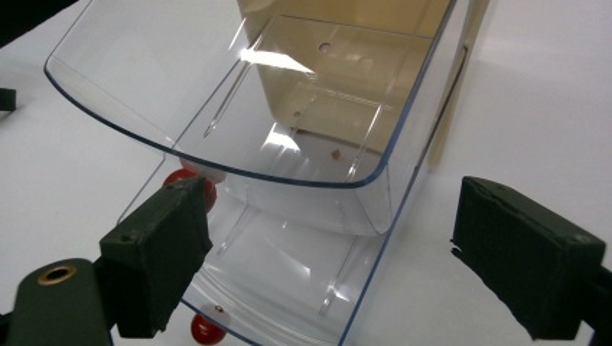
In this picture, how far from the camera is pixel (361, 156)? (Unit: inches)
9.4 inches
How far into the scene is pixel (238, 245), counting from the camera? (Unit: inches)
8.3 inches
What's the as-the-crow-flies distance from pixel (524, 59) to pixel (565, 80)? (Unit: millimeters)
37 millimeters
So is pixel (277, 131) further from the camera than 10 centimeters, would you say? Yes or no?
yes
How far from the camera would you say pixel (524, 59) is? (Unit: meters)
0.272 meters
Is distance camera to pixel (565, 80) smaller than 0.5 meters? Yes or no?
yes
